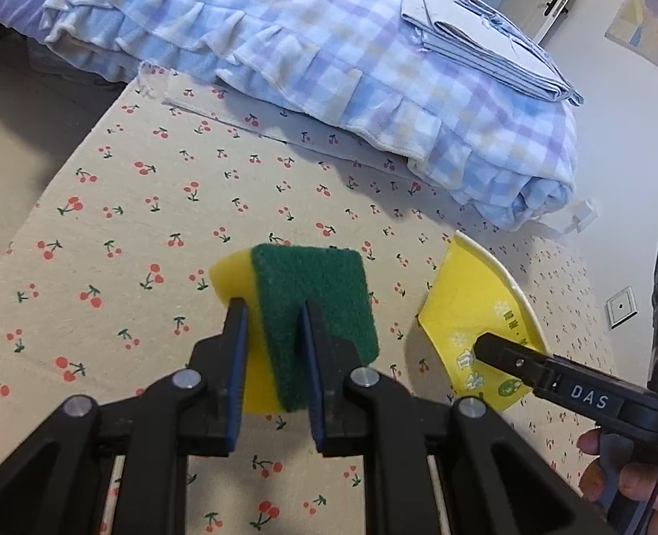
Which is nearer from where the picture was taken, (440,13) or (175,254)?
(175,254)

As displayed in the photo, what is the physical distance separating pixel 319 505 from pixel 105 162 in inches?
10.63

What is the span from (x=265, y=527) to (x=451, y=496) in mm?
142

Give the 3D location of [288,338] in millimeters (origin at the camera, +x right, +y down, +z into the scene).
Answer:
(-13, 23, 115)

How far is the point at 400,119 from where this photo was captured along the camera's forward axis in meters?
0.30

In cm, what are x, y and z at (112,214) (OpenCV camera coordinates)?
(-14.0, -3.1, 20.0)

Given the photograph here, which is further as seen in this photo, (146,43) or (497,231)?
(497,231)

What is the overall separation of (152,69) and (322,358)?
0.33 meters

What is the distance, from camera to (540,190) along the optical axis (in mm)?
339

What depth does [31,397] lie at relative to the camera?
124mm

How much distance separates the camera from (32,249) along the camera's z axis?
0.519 feet

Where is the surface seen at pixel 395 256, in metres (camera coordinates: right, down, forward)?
(0.060, -0.009, 0.316)

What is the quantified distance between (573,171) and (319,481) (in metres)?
0.38

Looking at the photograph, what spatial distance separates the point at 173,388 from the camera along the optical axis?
70 mm

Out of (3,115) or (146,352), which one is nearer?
(146,352)

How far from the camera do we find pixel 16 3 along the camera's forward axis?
0.29 metres

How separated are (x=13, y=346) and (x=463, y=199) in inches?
16.97

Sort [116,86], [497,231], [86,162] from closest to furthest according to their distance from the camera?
[86,162]
[497,231]
[116,86]

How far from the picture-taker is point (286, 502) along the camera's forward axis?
166 mm

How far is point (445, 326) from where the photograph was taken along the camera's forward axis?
0.24 meters

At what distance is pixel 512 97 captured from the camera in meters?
0.33

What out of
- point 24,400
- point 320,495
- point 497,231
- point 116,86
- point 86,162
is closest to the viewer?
point 24,400

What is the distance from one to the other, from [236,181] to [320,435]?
23.6cm
